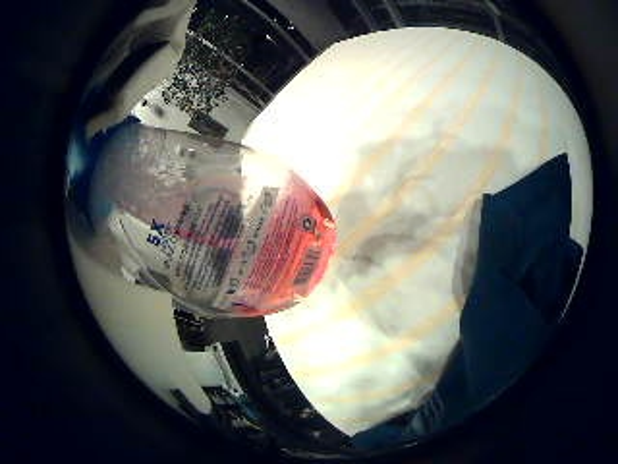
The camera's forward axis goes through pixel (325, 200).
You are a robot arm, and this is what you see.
**Question:** How far is the spot at 284,82 from where the picture was taken, in meters?
**Answer:** 2.365 metres

**Question:** How far is the spot at 246,107 from where the picture was taken, in meters?
**Answer:** 2.106 metres

**Question:** How far is the spot at 362,105 from where the picture was taken, in meters?
**Answer:** 0.271 metres

**Question:** How far is the spot at 337,310 from where the picture was taken, in meters?
**Answer:** 0.143 metres

**Question:** How far is the spot at 315,64 from where the picture was taken, in meters?
**Answer:** 0.720 metres

**Question:** How far is the spot at 435,242 from where the picture was taken, in meters?
**Answer:** 0.120 metres

**Question:** Tell me how far into the scene the spot at 352,182 sits, measured from the camera. I need it in meters.
**Answer:** 0.208 metres

